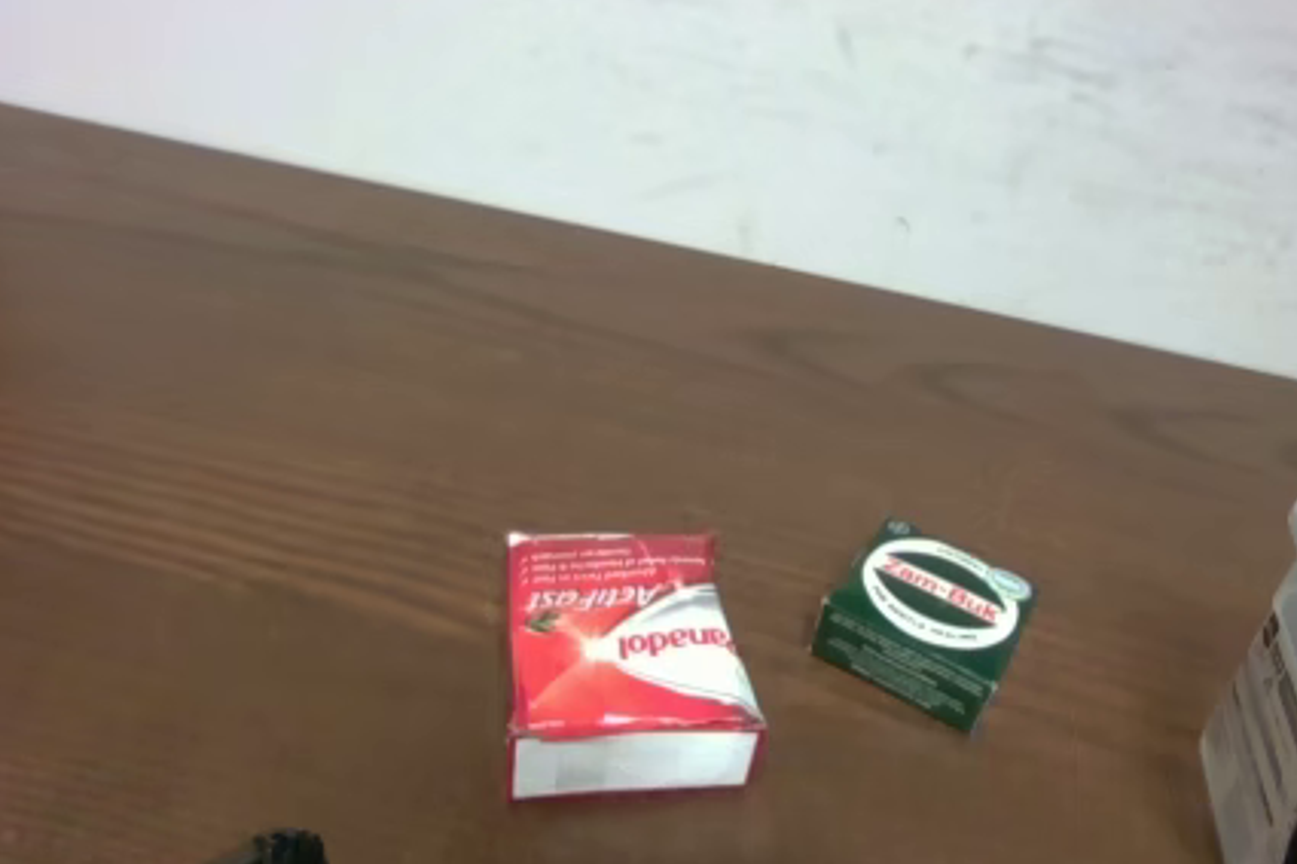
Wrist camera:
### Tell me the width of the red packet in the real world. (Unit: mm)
63

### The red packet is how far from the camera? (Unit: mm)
267

